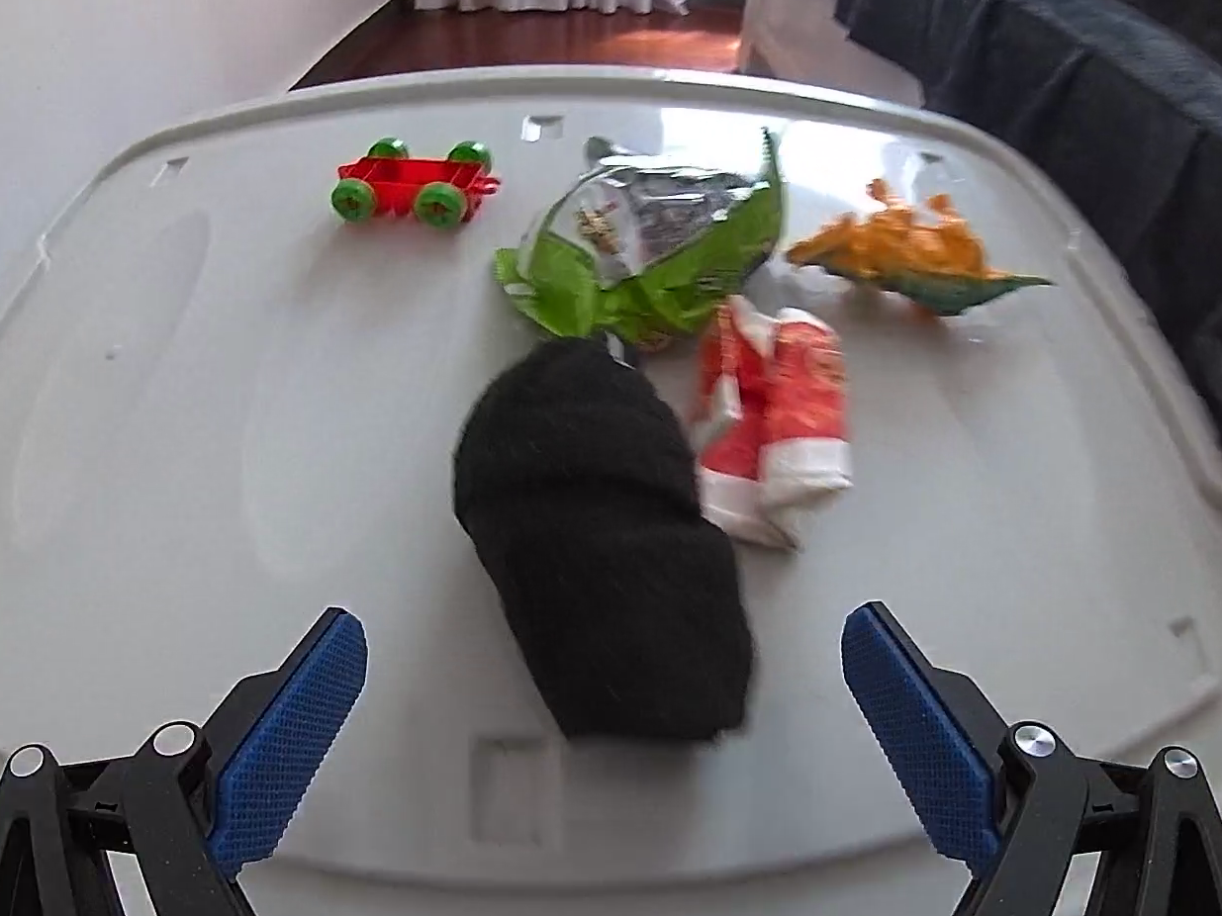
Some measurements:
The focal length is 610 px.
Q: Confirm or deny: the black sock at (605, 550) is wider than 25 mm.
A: yes
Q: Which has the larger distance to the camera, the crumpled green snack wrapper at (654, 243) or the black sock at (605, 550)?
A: crumpled green snack wrapper
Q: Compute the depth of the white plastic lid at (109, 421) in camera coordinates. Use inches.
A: 6.5
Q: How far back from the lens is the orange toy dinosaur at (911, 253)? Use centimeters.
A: 19.3
